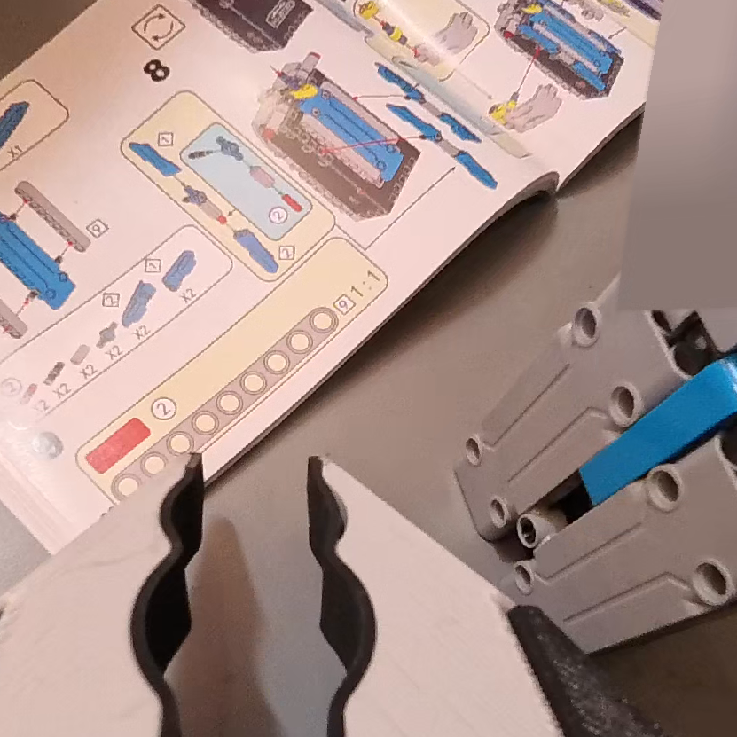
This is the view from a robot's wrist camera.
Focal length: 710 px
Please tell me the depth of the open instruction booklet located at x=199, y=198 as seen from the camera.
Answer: 20.0 cm
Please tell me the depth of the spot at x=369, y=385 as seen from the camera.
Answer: 19.3 cm
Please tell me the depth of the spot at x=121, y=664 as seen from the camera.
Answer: 7.6 cm
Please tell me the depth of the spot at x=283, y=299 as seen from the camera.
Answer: 19.0 cm
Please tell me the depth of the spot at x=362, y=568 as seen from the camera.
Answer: 9.9 cm
